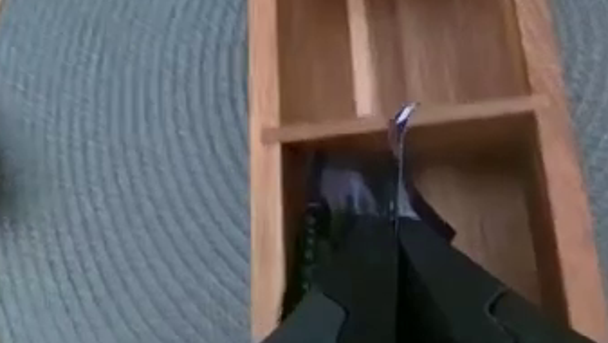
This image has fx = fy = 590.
Find the distance between pixel [345, 114] and the camera. Approximately 18.8 cm.
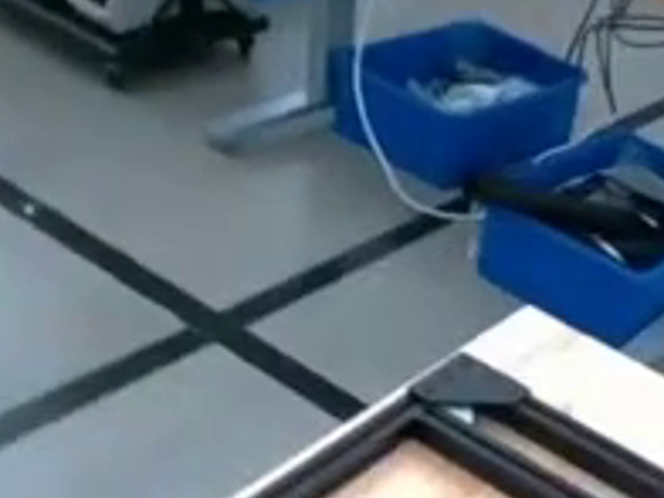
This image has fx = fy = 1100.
Find the distance between pixel [198, 232] and the camera. Approximately 259.6 cm.
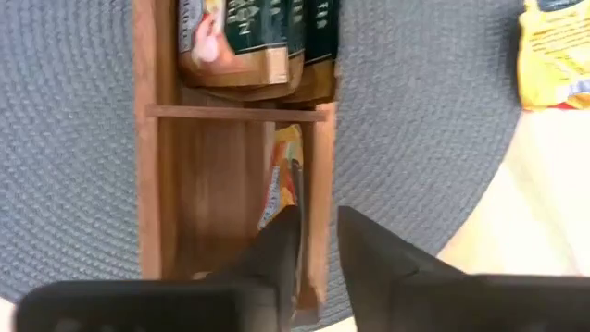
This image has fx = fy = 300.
Find the distance between pixel [439, 26] and the camera. Approximately 17.3 cm.
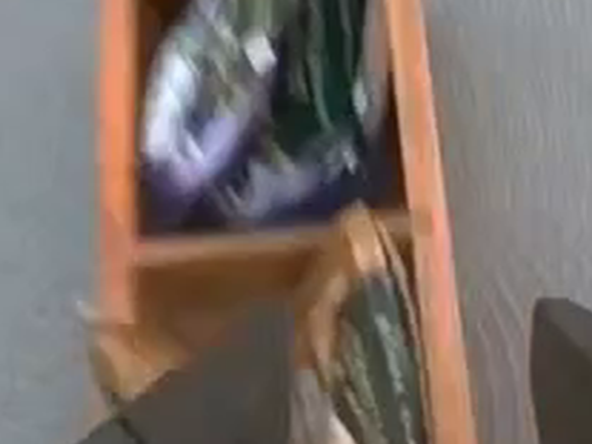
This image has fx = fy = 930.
Find the distance between pixel [421, 442] and the camera. Approximately 16.4 cm.
